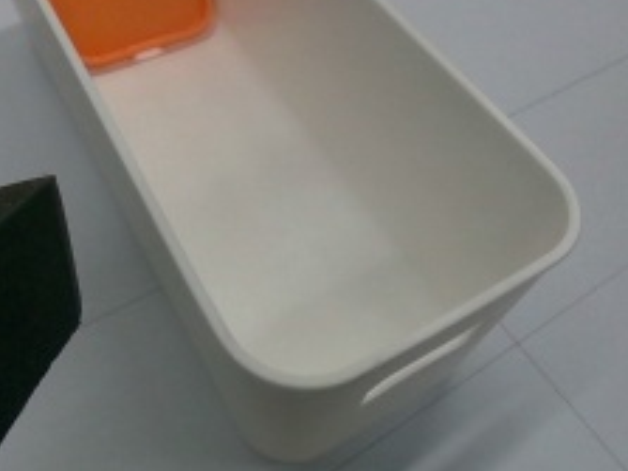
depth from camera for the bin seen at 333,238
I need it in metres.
approximately 0.252 metres
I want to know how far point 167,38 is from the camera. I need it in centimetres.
approximately 30.8 centimetres
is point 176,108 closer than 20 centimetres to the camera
no
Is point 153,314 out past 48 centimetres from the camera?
no
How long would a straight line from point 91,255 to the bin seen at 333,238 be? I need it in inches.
approximately 3.8 inches
